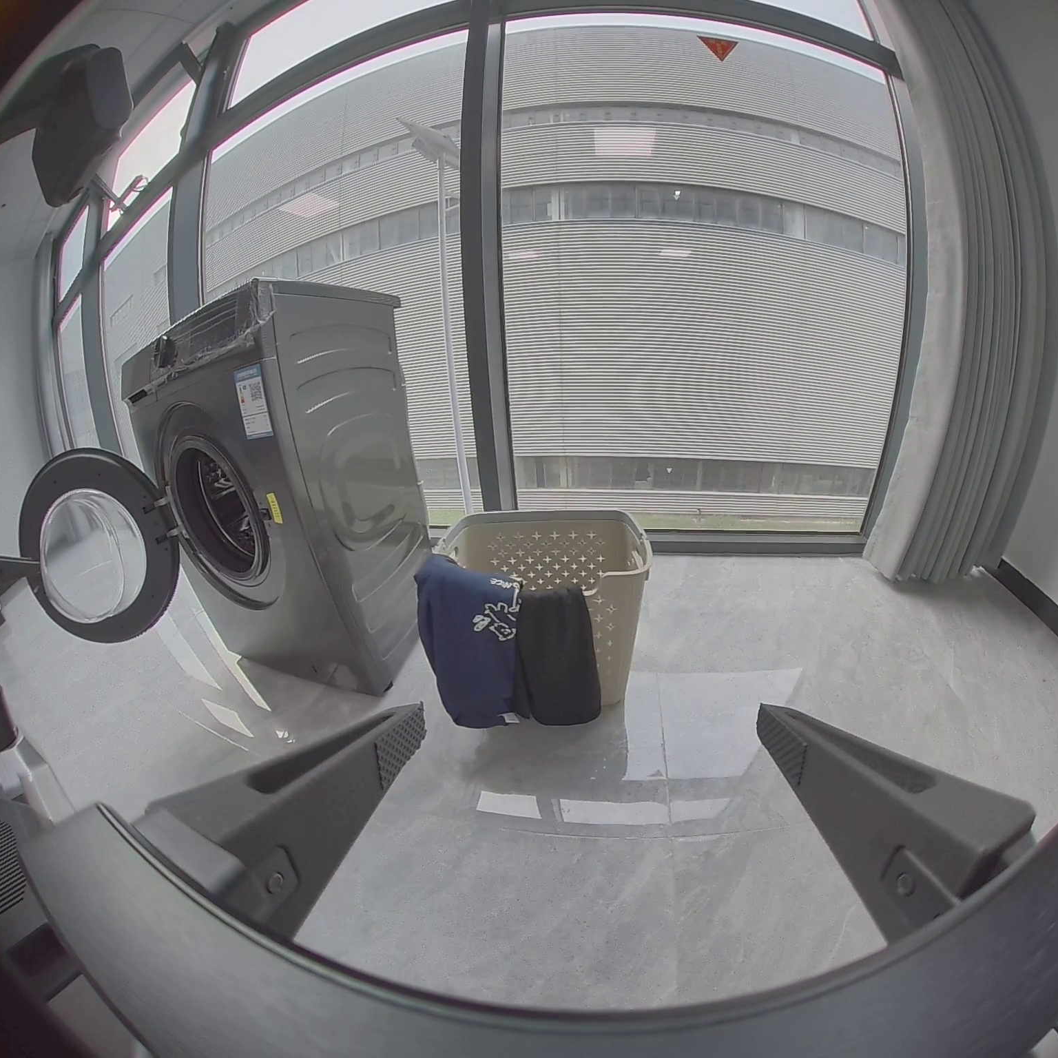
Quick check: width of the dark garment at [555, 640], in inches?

5.1 in

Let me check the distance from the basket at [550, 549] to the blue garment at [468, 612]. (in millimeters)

304 mm

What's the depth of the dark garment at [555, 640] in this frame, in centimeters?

55.9 cm

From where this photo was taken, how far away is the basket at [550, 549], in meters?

0.795 m

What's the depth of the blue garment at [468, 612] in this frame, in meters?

0.520 m

